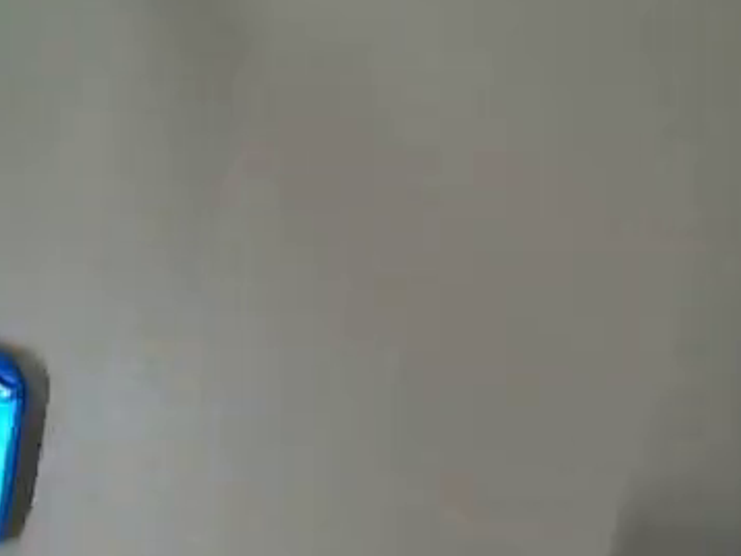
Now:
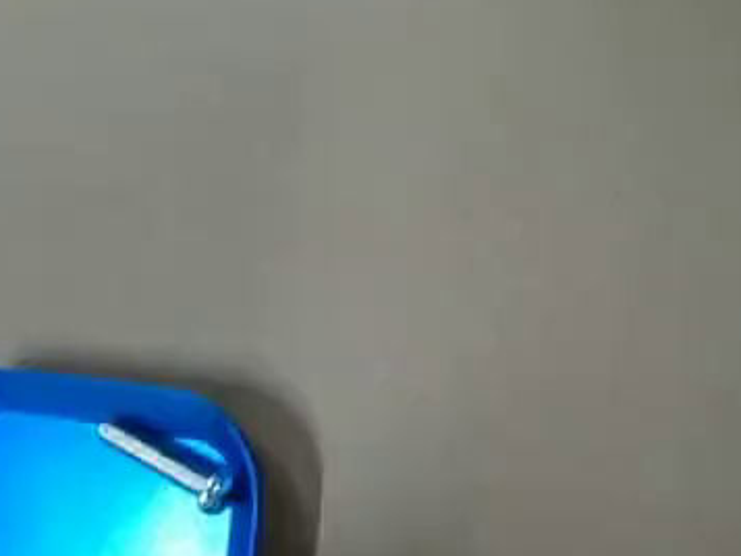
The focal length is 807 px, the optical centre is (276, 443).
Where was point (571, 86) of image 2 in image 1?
[158, 263]
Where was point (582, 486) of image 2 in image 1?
[150, 407]
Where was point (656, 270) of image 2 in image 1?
[178, 334]
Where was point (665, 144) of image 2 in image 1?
[183, 290]
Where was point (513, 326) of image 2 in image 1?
[133, 347]
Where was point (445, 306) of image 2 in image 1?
[111, 335]
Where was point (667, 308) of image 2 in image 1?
[180, 348]
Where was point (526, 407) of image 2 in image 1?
[135, 377]
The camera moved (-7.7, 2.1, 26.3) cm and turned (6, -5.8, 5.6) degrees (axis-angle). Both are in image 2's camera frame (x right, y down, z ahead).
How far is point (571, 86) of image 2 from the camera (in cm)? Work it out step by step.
Same point in image 1: (158, 263)
Lens distortion: small
With the camera's turn undone = (158, 263) rotated by (-6, 5.8, -5.6) degrees = (229, 359)
Disparity in x = 229 − 571 = -342 px
Pixels from centre = 229 − 276 = -47 px
Depth = (focal length × move right − pixels from centre × move ahead) / disparity = (807 × (-7.7) − (-47) × 26.3) / (-342) = (-6213.9 − (-1236.1)) / (-342) = -4977.8 / (-342) = 14.6 cm
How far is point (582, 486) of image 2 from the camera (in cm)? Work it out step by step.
Same point in image 1: (150, 407)
Lens distortion: small
With the camera's turn undone = (150, 407) rotated by (-6, 5.8, -5.6) degrees = (234, 500)
Disparity in x = 234 − 582 = -348 px
Pixels from centre = 234 − 276 = -42 px
Depth = (focal length × move right − pixels from centre × move ahead) / disparity = (807 × (-7.7) − (-42) × 26.3) / (-348) = (-6213.9 − (-1104.6)) / (-348) = -5109.3 / (-348) = 14.7 cm
